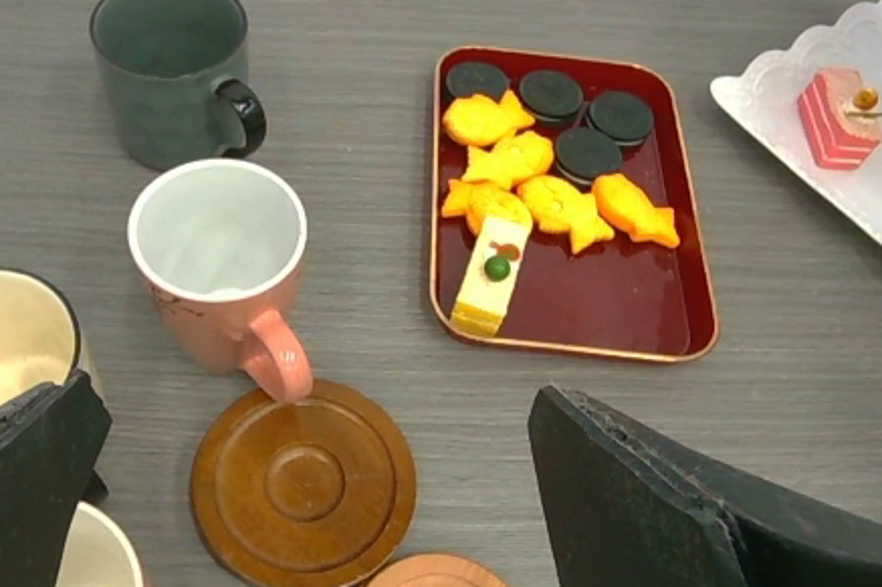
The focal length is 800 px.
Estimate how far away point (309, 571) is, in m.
0.37
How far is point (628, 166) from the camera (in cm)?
53.0
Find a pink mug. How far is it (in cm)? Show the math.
Position in the image: (218, 224)
Opposite edges: (214, 159), (222, 371)
Apparent span = √((222 - 214)² + (371 - 159)²) = 212 px
True span ≈ 10.9 cm
Distance = focal length · true span / apparent span = 800 · 10.9 / 212 = 41.1 cm
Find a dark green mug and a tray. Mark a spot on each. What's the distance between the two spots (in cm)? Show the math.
Dark green mug: pixel (170, 33), depth ≈ 49.5 cm
Tray: pixel (636, 301), depth ≈ 47.6 cm
Offset across the image ≈ 33.1 cm
Depth offset = 49.5 - 47.6 = 1.9 cm
Total distance = √(offset across the image² + depth offset²) = √(33.1² + 1.9²) = 33.2 cm
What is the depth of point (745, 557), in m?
0.08
